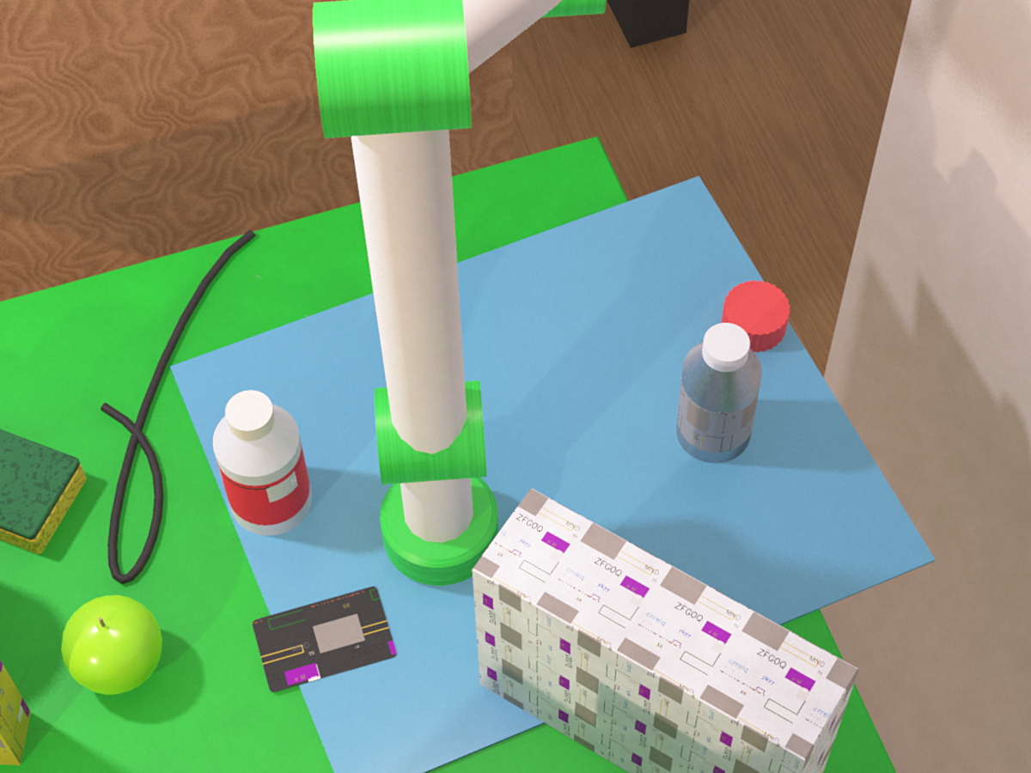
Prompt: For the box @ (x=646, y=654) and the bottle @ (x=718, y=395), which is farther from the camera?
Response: bottle

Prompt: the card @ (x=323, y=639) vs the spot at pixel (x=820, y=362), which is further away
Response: spot at pixel (x=820, y=362)

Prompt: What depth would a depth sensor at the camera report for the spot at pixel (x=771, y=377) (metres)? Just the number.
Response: 1.38

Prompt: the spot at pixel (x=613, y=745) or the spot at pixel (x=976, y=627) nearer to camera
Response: spot at pixel (x=613, y=745)

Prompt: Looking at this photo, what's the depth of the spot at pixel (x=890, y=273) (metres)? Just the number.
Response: 1.72

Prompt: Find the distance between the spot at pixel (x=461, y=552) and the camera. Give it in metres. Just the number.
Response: 1.27

